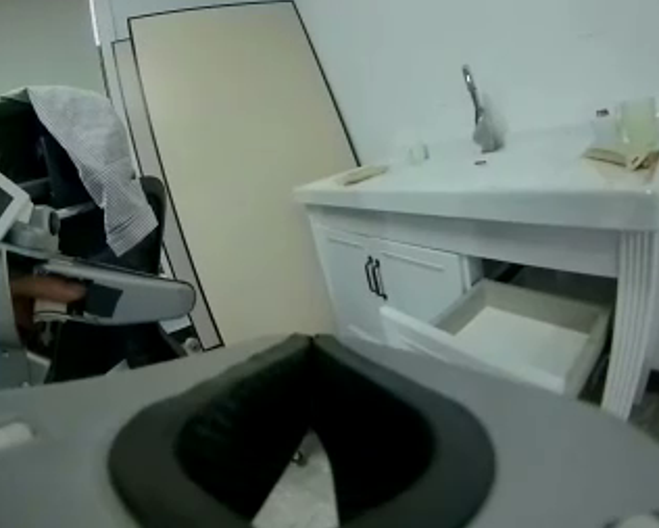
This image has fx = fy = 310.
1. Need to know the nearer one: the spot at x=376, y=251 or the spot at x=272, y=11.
The spot at x=376, y=251.
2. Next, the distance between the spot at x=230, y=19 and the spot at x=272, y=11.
roughly 24.3 centimetres
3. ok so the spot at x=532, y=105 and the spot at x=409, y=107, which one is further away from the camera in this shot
The spot at x=409, y=107 is further away.
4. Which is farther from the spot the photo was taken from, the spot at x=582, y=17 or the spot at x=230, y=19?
The spot at x=230, y=19.
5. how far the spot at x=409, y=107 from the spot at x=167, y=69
Close to 108.5 centimetres.
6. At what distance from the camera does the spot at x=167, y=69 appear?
113.0 centimetres or so.
